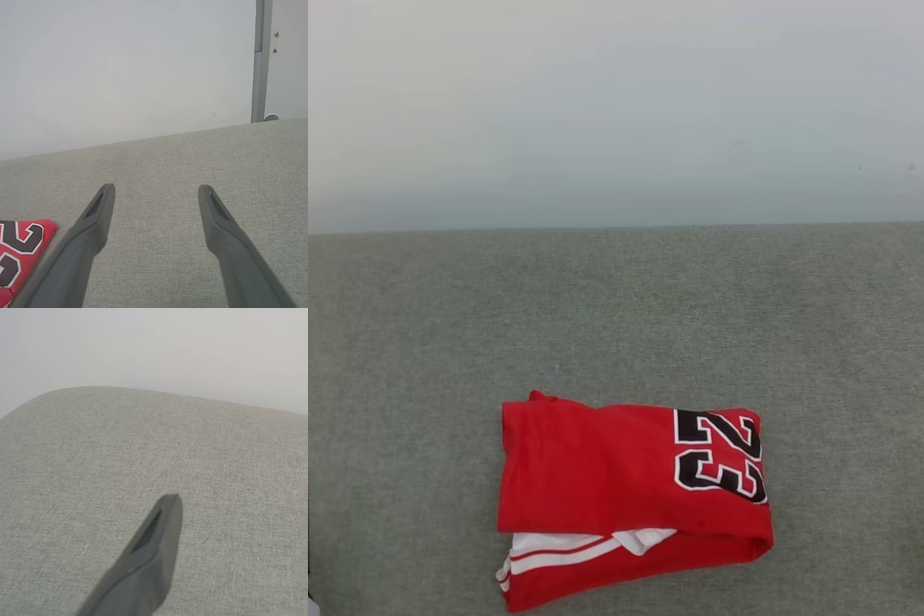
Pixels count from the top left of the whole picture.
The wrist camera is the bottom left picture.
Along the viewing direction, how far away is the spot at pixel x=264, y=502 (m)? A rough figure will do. 0.27 m
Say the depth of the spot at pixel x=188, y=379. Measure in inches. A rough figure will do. 23 in
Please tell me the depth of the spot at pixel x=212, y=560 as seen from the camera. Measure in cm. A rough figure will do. 24 cm
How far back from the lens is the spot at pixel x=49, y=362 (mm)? 642 mm
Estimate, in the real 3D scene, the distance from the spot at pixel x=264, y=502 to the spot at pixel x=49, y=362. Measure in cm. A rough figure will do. 50 cm
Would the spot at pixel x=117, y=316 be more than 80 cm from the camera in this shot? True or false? false
